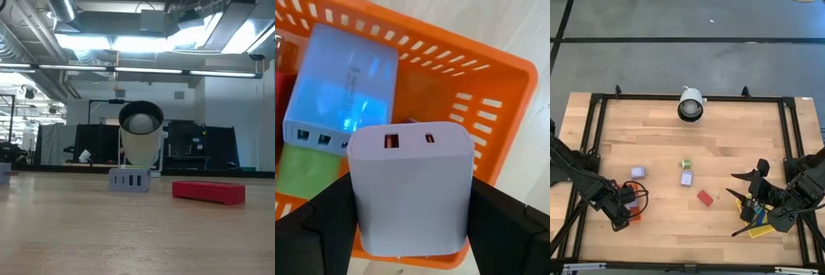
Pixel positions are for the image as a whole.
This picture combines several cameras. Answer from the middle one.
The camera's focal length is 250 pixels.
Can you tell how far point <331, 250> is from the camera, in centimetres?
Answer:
About 6.8 cm from the camera.
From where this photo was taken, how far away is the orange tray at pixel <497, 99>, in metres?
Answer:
Maybe 0.131 m.
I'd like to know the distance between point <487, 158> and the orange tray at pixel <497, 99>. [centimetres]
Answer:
About 3.0 cm apart.
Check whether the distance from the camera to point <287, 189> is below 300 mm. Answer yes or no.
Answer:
yes
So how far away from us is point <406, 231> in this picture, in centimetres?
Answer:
Looks like 8.5 cm.
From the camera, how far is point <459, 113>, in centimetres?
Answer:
Approximately 15.9 cm.
